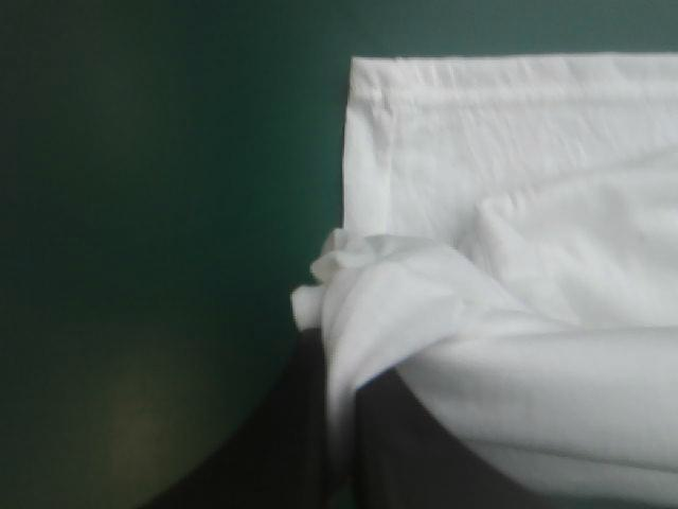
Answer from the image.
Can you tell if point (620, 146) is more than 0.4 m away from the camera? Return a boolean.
False
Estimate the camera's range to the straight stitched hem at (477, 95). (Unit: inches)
About 8.9 in
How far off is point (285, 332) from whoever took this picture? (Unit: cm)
About 21.4 cm
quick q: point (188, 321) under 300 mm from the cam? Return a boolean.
True
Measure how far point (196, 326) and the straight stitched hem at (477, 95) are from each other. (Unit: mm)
About 153 mm
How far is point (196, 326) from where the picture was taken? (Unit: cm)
About 21.6 cm
